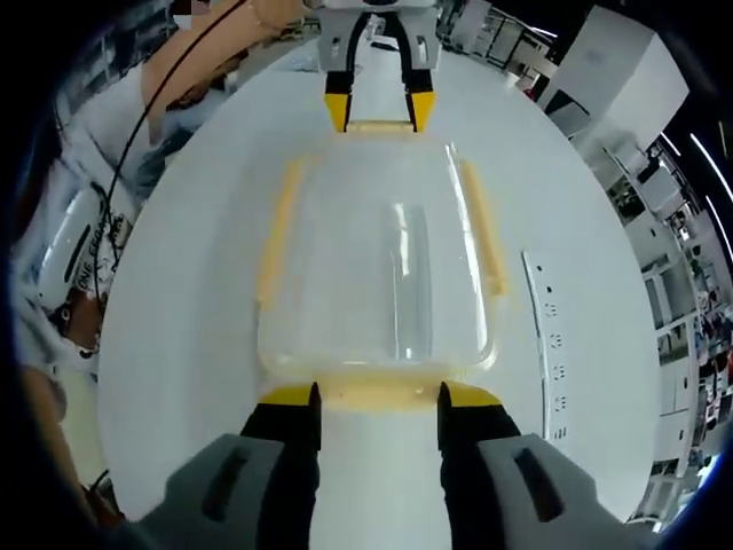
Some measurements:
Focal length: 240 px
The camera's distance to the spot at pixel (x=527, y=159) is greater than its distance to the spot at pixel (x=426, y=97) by 26 cm.
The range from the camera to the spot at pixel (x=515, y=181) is 37 cm.
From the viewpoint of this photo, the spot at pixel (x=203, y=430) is 14 cm away.
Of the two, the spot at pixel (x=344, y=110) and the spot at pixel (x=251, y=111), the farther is the spot at pixel (x=251, y=111).
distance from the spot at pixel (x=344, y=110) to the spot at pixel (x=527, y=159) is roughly 47 cm
